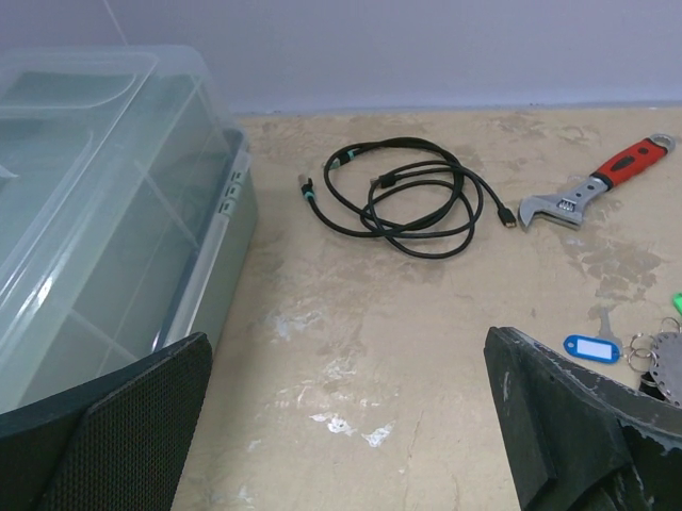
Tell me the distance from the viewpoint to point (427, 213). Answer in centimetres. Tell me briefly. Point (427, 213) has a depth from the camera of 53.2 centimetres.
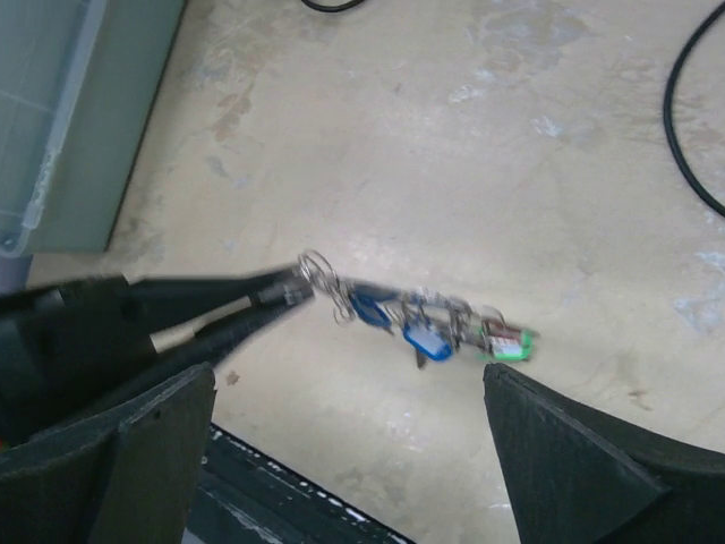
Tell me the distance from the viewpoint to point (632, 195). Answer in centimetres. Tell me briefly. Point (632, 195) has a depth from the camera of 36.1 centimetres.
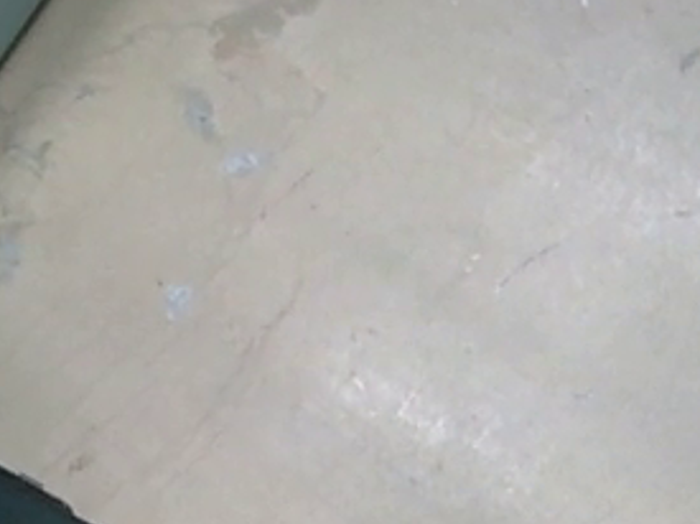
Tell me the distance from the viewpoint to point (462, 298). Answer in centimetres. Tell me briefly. Point (462, 298) has a depth from the camera of 45.5 centimetres.
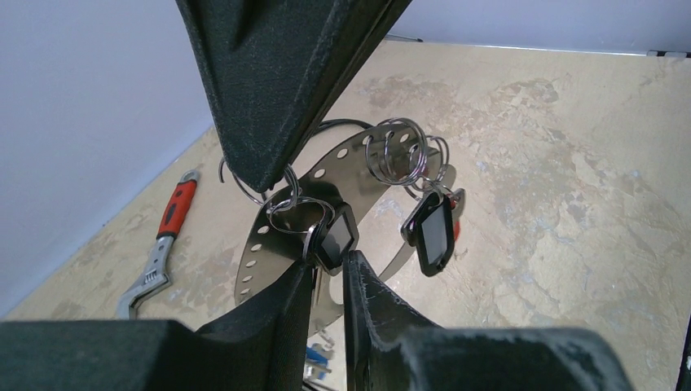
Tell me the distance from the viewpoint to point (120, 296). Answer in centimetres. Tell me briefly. Point (120, 296) has a depth from the camera of 45.9 centimetres.
